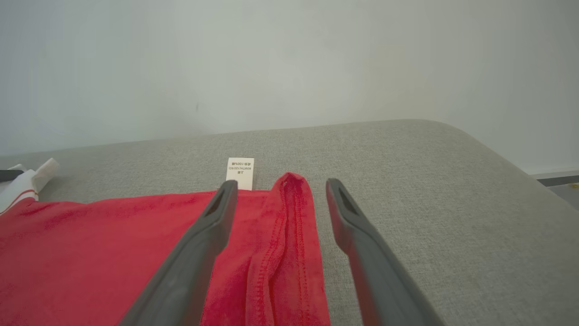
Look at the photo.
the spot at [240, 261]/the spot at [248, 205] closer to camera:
spot at [240, 261]
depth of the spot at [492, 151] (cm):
29.0
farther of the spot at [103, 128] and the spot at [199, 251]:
spot at [103, 128]
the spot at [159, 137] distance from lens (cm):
50.8
